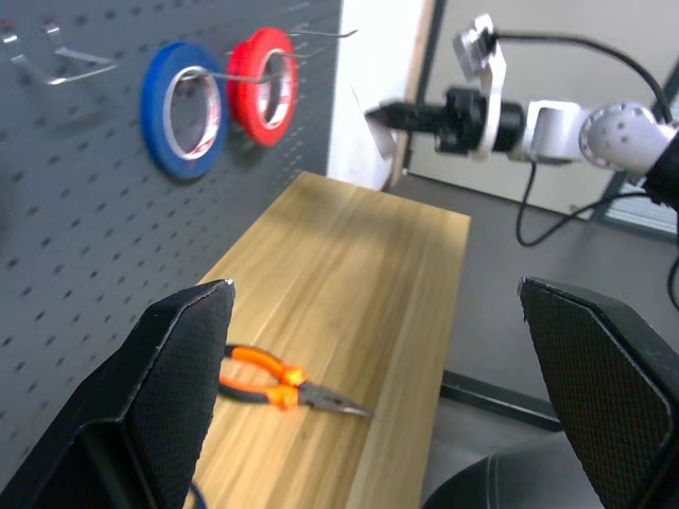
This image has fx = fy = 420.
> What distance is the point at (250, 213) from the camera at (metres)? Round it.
roughly 0.54 m
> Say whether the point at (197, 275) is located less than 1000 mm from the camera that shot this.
yes
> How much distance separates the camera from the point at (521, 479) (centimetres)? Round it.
roughly 39 cm
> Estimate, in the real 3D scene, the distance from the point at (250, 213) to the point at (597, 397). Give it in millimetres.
roughly 500 mm
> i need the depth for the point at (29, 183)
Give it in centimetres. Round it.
roughly 24 cm
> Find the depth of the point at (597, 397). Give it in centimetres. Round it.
roughly 7 cm
